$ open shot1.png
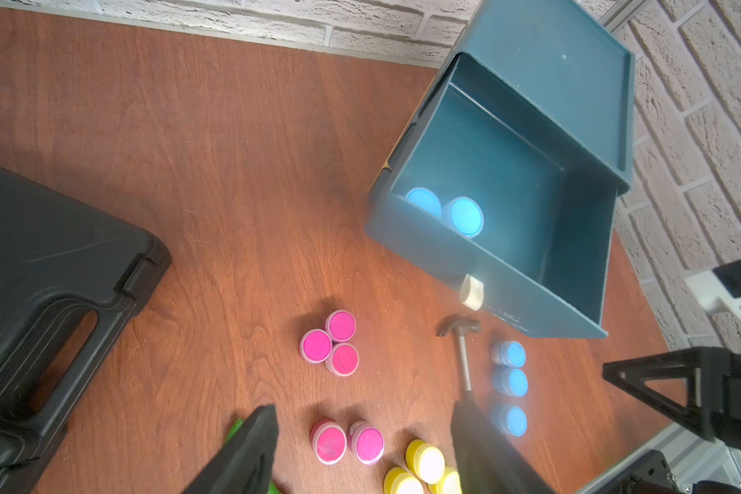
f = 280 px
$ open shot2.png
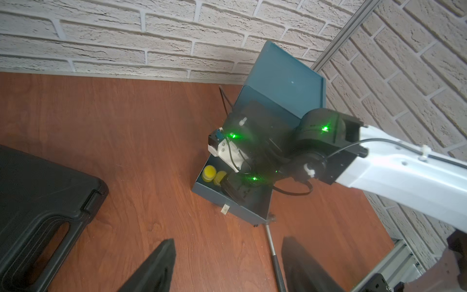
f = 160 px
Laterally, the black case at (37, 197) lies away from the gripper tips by 0.301 m to the left.
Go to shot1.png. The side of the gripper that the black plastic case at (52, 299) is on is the left.
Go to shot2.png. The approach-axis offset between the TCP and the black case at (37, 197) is 0.134 m.
